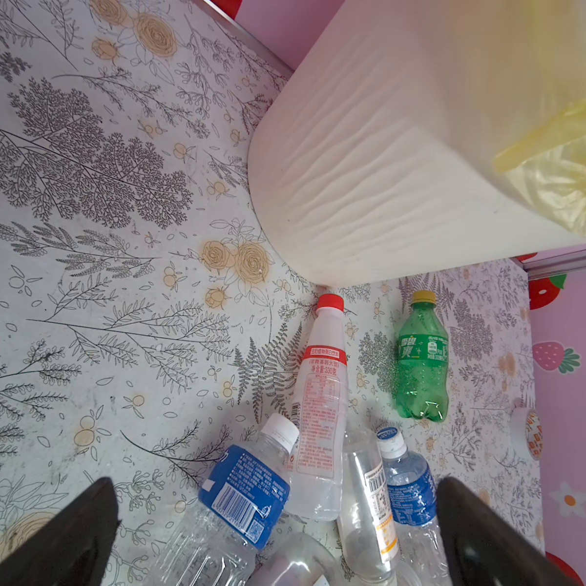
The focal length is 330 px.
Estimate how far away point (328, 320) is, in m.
0.354
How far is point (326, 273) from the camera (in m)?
0.352
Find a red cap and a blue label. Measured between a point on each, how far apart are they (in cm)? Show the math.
Red cap: at (330, 300), depth ≈ 36.6 cm
Blue label: at (245, 493), depth ≈ 24.6 cm
Gap across the image ≈ 16.0 cm
Depth gap = 36.6 − 24.6 = 12.0 cm
Total distance = √(gap across the image² + depth gap²) = √(16.0² + 12.0²) = 20.0 cm
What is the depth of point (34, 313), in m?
0.233
